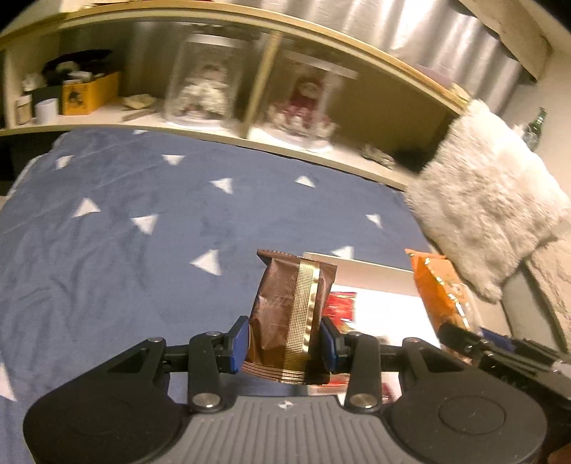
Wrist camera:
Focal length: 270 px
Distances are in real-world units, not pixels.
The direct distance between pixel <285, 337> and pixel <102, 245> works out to 28.3 centimeters.
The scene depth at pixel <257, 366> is 13.5 centimeters.
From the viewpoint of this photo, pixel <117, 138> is 41.8 centimeters away.
